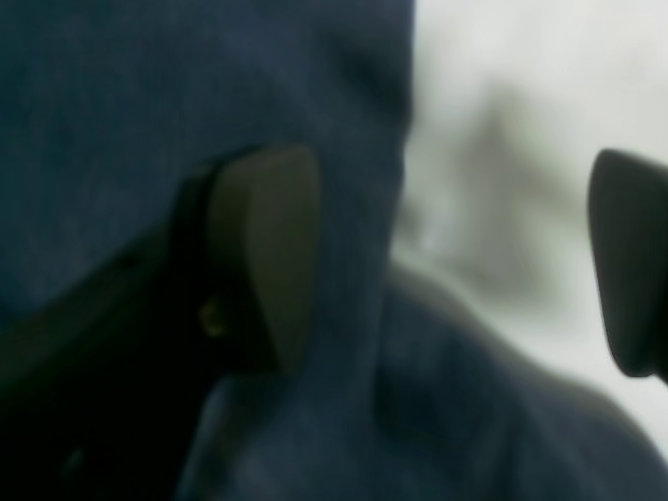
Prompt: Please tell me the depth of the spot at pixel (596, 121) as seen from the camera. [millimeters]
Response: About 149 mm

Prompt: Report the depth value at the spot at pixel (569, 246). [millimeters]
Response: About 158 mm

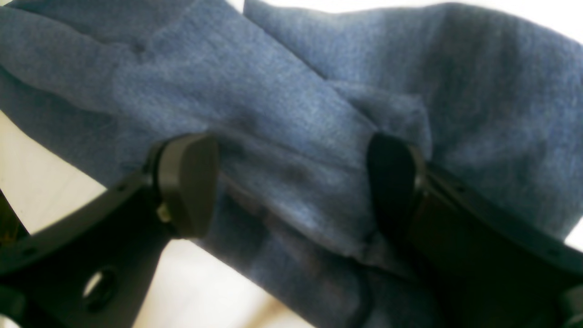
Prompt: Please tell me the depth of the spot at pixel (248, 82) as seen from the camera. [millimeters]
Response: About 98 mm

